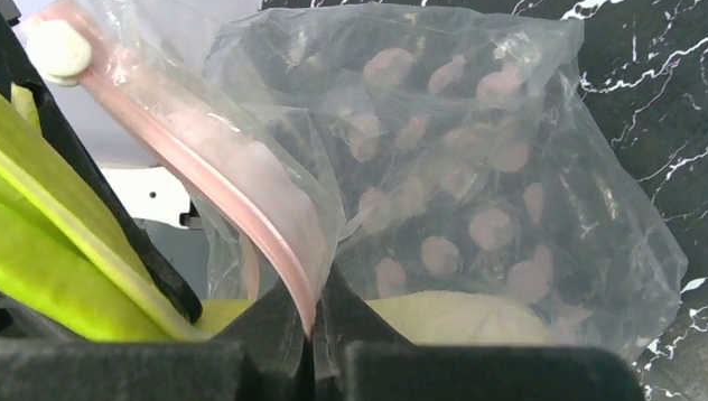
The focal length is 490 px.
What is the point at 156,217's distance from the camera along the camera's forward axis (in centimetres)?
44.4

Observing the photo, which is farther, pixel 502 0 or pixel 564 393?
pixel 502 0

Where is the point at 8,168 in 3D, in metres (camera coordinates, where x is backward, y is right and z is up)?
(-0.106, -0.080, 0.007)

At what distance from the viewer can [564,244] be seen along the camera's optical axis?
0.359m

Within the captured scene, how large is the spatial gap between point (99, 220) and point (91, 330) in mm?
29

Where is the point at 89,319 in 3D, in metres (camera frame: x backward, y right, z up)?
(-0.115, -0.065, -0.029)

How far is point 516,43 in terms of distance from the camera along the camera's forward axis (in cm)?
39.7

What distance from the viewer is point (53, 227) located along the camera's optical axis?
0.116 metres

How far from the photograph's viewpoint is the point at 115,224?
0.131 meters

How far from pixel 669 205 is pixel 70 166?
343 millimetres

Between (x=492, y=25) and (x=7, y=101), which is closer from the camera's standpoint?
(x=7, y=101)

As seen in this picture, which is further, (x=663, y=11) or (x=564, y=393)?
(x=663, y=11)

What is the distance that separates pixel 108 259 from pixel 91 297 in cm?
1.0

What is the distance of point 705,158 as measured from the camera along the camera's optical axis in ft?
1.029

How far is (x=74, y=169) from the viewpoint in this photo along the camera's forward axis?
0.430 ft

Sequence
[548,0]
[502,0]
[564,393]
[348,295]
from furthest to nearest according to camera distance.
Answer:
[502,0] > [548,0] > [348,295] > [564,393]

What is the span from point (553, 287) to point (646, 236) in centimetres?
6.8

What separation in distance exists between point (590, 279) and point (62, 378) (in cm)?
37.2

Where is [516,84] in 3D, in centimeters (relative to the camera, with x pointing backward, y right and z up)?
(-39.3, 12.8, 9.2)

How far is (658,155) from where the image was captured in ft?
1.085

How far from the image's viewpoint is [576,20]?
370 mm

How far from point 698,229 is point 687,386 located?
98 millimetres

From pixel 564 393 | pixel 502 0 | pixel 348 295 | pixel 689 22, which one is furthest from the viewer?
pixel 502 0
